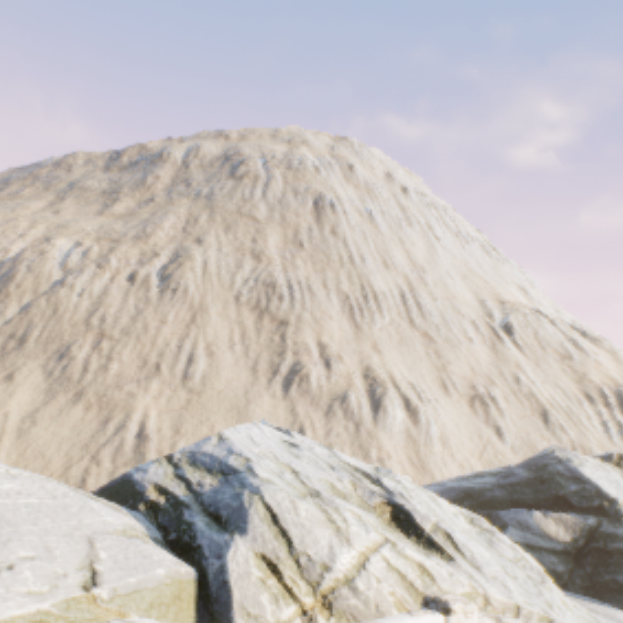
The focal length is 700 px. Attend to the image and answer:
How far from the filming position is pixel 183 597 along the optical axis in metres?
11.2

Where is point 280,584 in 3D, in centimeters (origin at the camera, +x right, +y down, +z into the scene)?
(-53, 465, 1151)

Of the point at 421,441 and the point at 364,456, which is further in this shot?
the point at 421,441

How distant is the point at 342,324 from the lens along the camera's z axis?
55.8 m

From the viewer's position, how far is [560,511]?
25.9 m

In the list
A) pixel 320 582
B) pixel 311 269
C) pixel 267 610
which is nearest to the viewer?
pixel 267 610

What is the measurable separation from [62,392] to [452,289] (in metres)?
39.3

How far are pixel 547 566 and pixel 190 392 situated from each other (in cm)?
2673

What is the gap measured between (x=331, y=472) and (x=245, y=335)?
3553cm

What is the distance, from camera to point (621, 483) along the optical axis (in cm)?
2594

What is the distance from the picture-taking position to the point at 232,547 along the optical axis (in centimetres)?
1149

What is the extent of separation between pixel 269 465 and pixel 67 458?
87.3 ft

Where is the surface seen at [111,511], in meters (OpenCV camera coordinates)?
(-3.69, 3.71, 12.41)

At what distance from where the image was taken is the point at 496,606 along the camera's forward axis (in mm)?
12804

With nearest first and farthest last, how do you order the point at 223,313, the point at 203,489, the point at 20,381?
the point at 203,489, the point at 20,381, the point at 223,313

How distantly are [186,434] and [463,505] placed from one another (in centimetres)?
1876

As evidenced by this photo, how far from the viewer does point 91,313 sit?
2034 inches

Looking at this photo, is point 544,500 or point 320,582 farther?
point 544,500

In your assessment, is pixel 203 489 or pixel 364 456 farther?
pixel 364 456

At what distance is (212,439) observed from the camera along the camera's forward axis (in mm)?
16009

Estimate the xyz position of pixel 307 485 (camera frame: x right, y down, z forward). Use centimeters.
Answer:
(-12, 378, 1479)

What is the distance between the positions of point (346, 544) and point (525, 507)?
16.5 m

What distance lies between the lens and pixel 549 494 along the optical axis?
26404 millimetres
